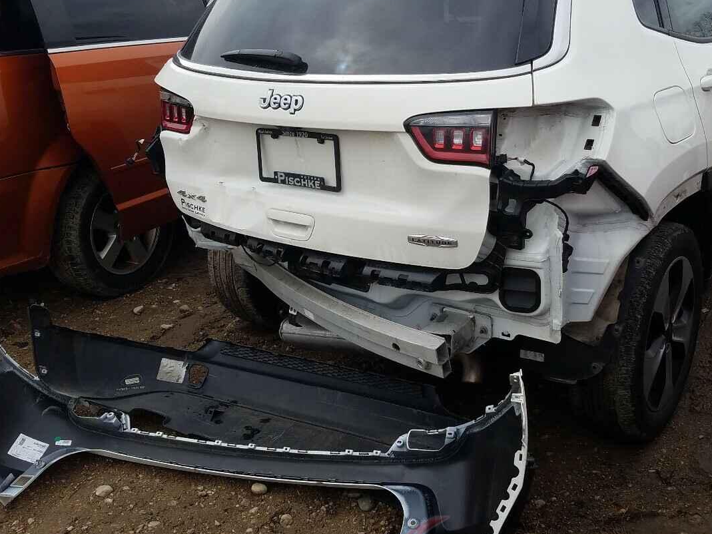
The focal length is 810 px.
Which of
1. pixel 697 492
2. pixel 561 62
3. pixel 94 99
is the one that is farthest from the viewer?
pixel 94 99

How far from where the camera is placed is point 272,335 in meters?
4.10

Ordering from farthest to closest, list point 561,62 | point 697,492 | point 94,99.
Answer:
1. point 94,99
2. point 697,492
3. point 561,62

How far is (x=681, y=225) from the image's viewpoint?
9.82ft

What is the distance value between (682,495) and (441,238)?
52.8 inches

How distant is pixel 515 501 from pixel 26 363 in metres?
2.63

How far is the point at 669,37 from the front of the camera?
114 inches

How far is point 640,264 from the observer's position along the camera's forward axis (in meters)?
2.71

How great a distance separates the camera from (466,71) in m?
2.36

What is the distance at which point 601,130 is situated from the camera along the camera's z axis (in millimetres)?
2399

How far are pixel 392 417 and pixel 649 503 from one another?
946 millimetres

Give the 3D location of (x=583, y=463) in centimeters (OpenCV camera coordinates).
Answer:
(85, 74, 306)

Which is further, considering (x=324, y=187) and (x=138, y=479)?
(x=138, y=479)

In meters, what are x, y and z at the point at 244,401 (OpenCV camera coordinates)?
(-0.44, 0.53, 3.28)

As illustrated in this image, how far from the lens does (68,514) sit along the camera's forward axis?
9.70ft

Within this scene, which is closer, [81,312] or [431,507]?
[431,507]

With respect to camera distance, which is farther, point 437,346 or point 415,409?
point 415,409

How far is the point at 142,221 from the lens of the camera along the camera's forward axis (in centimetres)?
441

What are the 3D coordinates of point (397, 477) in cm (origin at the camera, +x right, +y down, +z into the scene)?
(13, 68, 266)

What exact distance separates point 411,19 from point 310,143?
19.9 inches

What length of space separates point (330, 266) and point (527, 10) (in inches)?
39.6

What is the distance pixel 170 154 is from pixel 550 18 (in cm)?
149

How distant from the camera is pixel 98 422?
10.4 feet
